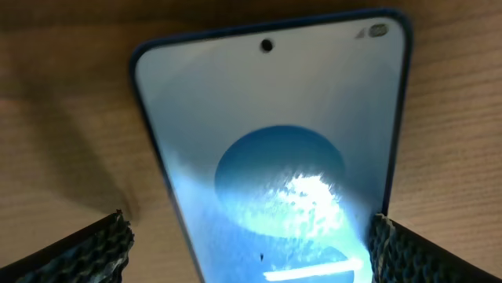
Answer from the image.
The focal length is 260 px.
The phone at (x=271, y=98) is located 5.0 centimetres from the end effector's fingertips.
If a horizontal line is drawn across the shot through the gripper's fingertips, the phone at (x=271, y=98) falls above it.
